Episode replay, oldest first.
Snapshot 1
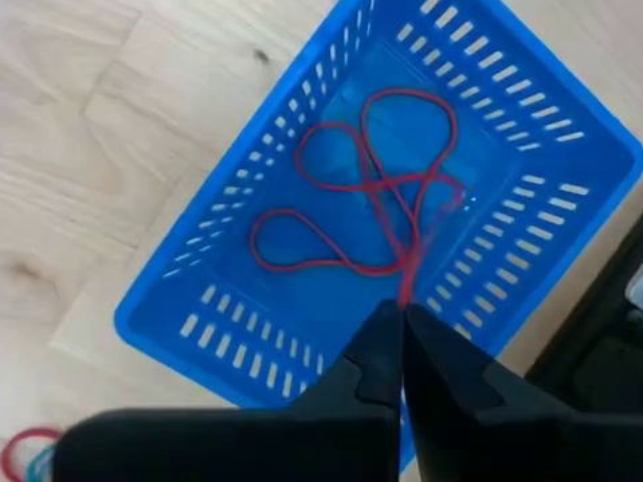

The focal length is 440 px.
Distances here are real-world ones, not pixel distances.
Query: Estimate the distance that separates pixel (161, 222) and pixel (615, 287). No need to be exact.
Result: Around 210 millimetres, point to point.
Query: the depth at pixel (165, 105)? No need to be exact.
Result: I'd say 182 millimetres.
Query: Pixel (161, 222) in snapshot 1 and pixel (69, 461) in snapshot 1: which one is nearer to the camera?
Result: Pixel (69, 461) in snapshot 1 is nearer.
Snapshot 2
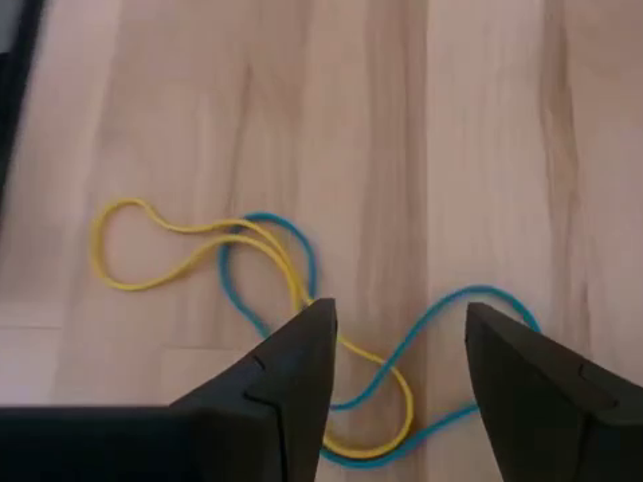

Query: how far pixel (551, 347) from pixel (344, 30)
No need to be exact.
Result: Best guess: 142 millimetres.
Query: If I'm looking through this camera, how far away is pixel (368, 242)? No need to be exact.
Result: I'd estimate 146 millimetres.
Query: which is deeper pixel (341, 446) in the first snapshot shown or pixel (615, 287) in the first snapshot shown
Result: My answer is pixel (615, 287) in the first snapshot shown.
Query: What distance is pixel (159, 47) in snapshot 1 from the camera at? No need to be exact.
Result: The depth is 178 millimetres.
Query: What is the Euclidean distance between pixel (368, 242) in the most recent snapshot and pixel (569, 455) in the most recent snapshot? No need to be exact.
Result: Somewhere around 94 millimetres.
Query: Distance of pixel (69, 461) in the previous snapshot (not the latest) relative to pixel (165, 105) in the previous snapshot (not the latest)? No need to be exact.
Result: 167 millimetres
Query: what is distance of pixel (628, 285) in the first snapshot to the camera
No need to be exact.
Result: 187 millimetres, roughly.
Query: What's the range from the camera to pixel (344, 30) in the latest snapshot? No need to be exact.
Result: It's about 170 millimetres away.
